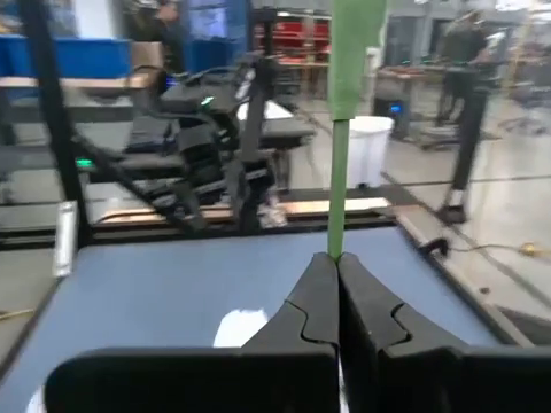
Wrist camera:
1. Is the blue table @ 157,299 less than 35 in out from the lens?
Yes.
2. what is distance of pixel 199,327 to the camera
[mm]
614
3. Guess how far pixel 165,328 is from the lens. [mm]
608
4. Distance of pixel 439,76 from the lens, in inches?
165.4
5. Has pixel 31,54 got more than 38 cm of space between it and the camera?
Yes.
